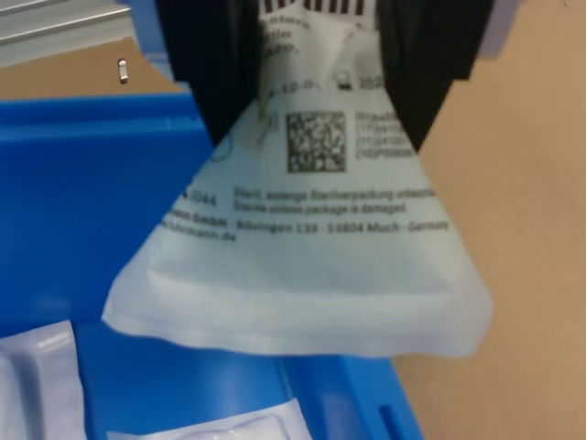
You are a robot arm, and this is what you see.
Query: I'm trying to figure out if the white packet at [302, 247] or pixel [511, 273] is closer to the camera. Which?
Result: white packet at [302, 247]
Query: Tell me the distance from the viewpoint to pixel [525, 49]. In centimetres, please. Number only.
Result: 37.7
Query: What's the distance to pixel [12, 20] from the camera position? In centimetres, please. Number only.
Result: 44.0
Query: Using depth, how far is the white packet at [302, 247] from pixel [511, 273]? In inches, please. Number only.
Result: 8.6
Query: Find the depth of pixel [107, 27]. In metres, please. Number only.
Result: 0.430
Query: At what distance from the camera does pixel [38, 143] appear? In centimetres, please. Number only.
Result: 17.8
